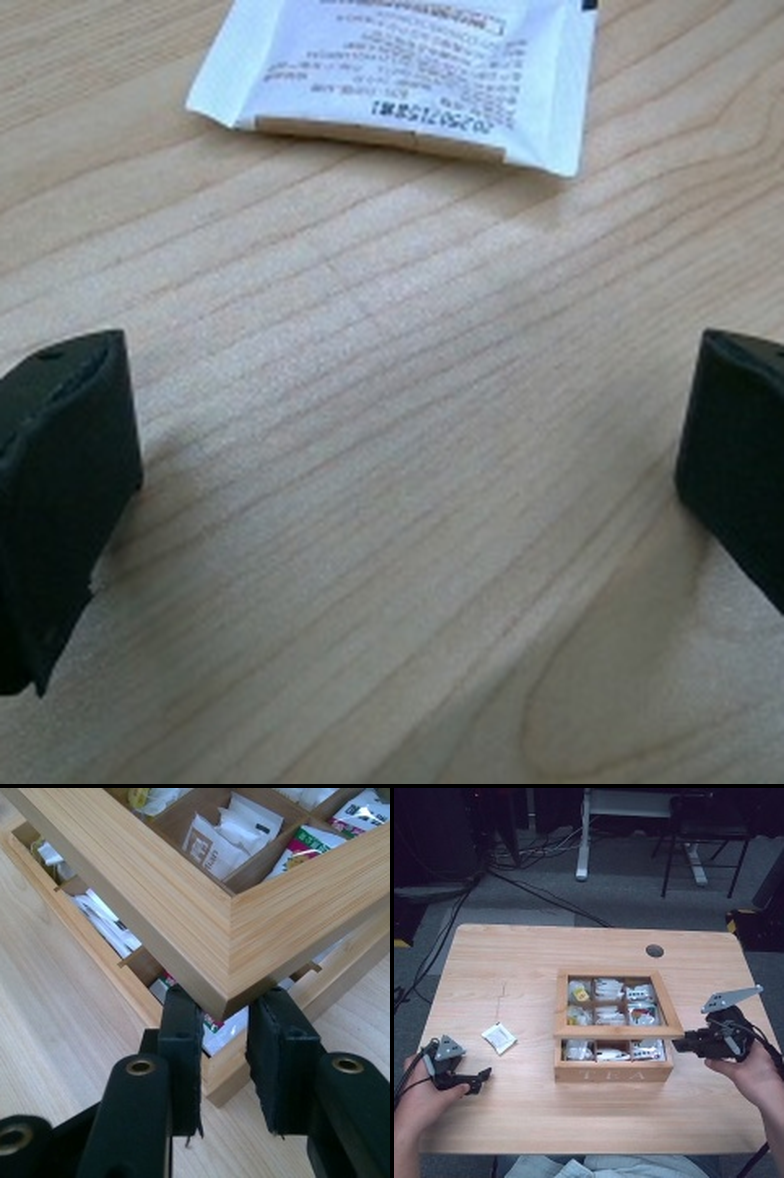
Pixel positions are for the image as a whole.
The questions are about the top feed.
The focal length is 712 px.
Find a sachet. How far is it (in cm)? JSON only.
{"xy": [406, 77], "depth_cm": 12.7}
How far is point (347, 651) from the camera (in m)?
0.094
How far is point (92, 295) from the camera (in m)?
0.115
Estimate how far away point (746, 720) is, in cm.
9.1
